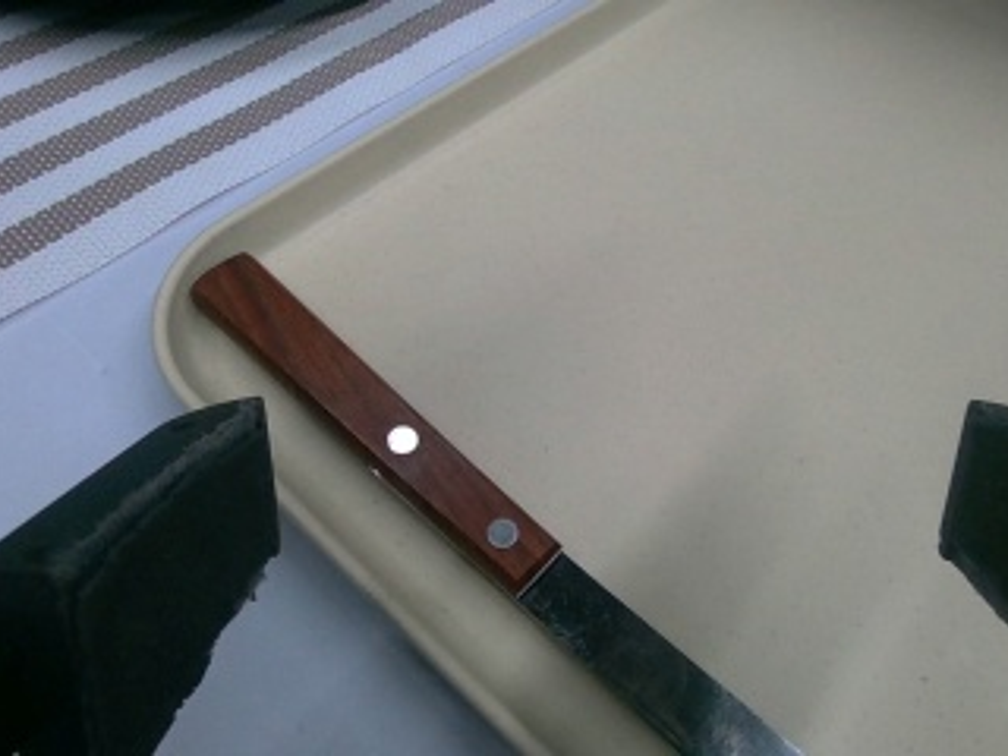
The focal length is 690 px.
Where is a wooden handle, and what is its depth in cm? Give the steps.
Position in the image: (240, 294)
Edges: (353, 442), (396, 395)
Apparent span = sqrt((396 - 353)^2 + (442 - 395)^2) = 64 px
Real span: about 1.3 cm
Distance from the camera = focal length * real span / apparent span = 690 * 1.3 / 64 = 14.0 cm
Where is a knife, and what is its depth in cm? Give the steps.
Position in the image: (694, 713)
Edges: (464, 553), (510, 501)
Apparent span = sqrt((510 - 464)^2 + (553 - 501)^2) = 69 px
Real span: about 1.3 cm
Distance from the camera = focal length * real span / apparent span = 690 * 1.3 / 69 = 13.0 cm
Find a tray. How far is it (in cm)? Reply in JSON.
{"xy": [757, 228], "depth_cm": 19.3}
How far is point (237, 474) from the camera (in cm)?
7.9
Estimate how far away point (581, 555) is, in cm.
14.0
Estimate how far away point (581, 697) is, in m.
0.125
